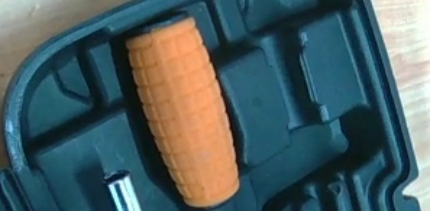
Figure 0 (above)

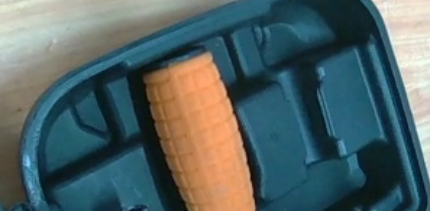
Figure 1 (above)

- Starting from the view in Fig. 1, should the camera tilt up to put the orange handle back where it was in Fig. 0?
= no
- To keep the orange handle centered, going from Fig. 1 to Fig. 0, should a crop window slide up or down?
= up
